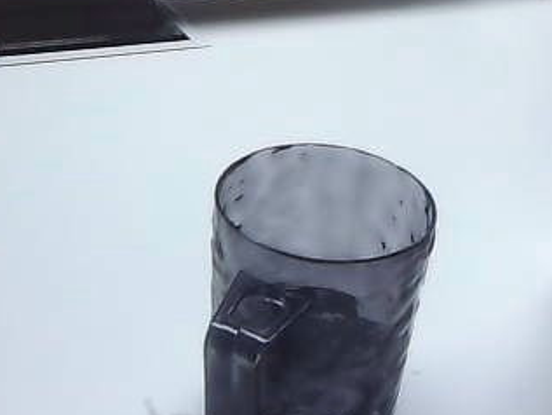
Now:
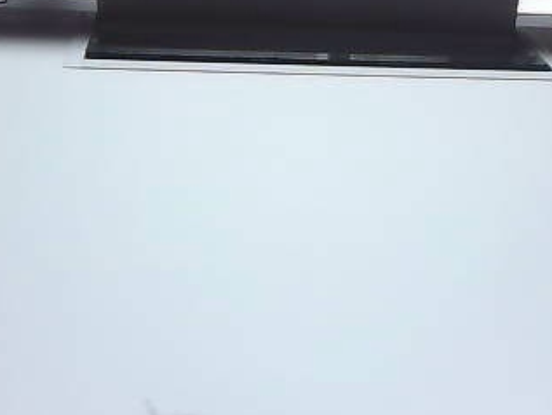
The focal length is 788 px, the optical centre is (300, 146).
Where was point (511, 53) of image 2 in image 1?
[150, 26]
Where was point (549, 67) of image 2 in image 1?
[186, 36]
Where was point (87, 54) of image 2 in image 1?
out of view
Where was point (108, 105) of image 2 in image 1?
out of view
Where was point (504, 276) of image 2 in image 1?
[124, 250]
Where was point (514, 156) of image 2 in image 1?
[145, 128]
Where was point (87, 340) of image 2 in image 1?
out of view
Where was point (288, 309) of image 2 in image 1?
out of view
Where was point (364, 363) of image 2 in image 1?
out of view
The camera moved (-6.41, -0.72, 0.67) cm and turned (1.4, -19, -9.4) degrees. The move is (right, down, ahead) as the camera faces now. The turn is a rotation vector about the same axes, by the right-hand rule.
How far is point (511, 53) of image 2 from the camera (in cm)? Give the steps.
Same point in image 1: (150, 26)
Lens distortion: small
Without the rotation = (150, 26) rotated by (-1.4, 19, 9.4) degrees = (433, 45)
Shift in x = 433 - 511 = -78 px
Pixels from centre = 433 - 300 = 133 px
Depth = (focal length * move right - pixels from centre * move ahead) / shift = (788 * (-6.41) - 133 * 0.67) / (-78) = (-5051.08 - 89.11) / (-78) = -5140.19 / (-78) = 65.9 cm
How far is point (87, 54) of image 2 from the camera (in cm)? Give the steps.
Same point in image 1: out of view, so can't triangulate
Estimated depth ~ 59.5 cm
